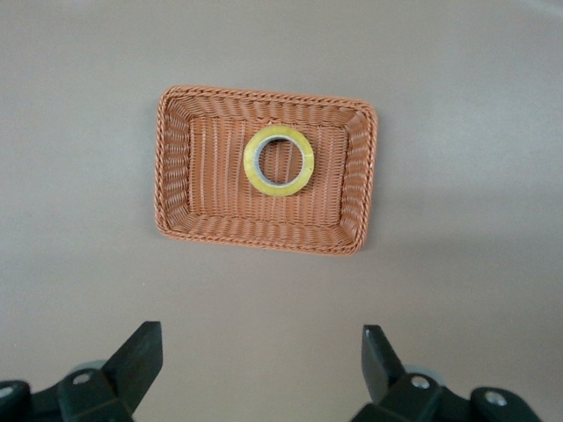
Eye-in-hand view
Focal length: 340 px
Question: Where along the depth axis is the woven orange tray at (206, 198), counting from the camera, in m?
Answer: Approximately 0.609 m.

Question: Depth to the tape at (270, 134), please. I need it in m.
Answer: 0.545 m or so.

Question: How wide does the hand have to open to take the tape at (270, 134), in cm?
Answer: Somewhere near 11.3 cm.

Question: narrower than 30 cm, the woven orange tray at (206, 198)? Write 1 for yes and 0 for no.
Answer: 1

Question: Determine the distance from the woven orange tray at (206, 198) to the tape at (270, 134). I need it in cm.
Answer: About 16.6 cm.

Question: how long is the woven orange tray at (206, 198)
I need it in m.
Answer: Around 0.345 m long.

